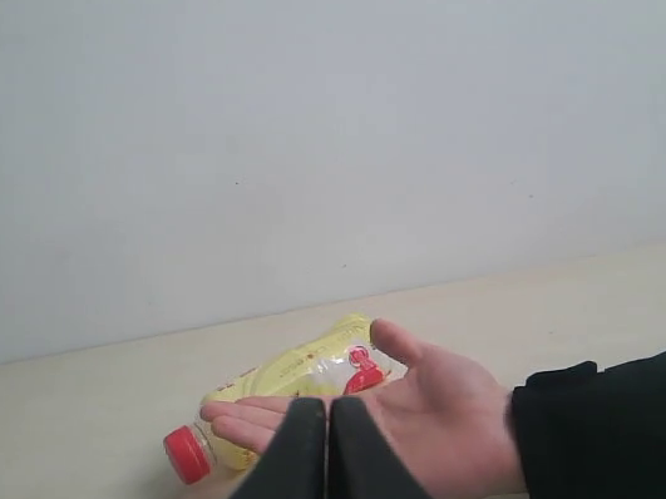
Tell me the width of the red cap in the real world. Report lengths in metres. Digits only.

0.022

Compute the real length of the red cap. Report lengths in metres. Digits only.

0.039

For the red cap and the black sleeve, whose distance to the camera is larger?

red cap

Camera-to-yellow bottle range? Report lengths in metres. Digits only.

0.479

